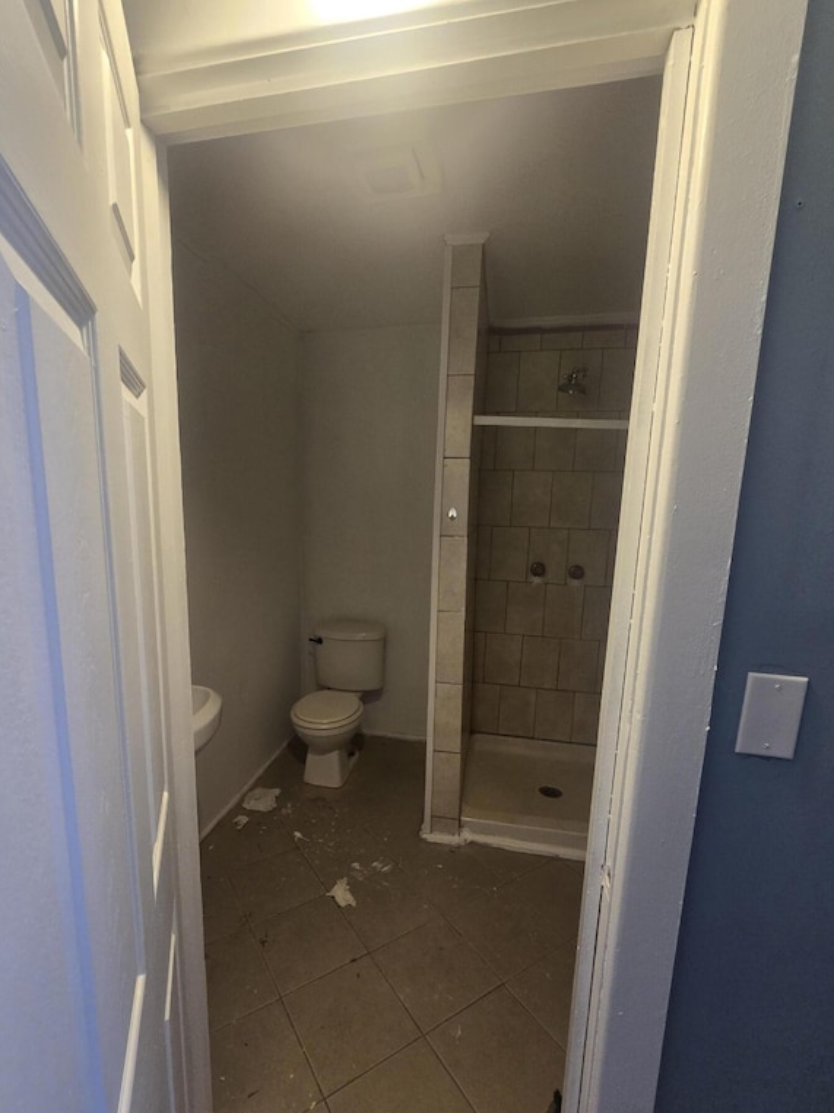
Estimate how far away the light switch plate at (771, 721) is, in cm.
68.4
